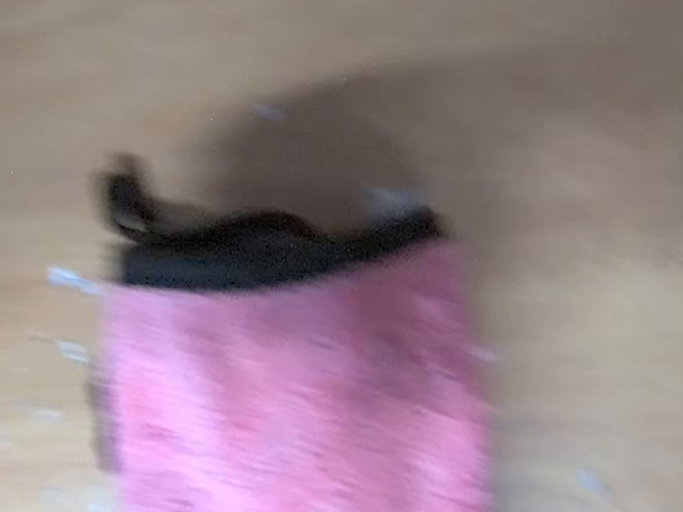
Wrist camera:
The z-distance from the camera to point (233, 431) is 0.163 m.
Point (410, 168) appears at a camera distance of 0.222 m.
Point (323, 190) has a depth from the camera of 0.224 m.
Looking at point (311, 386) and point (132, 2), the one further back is point (132, 2).
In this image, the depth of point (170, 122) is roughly 0.228 m.
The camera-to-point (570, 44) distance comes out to 0.220 m.
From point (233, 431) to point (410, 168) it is 0.096 m.
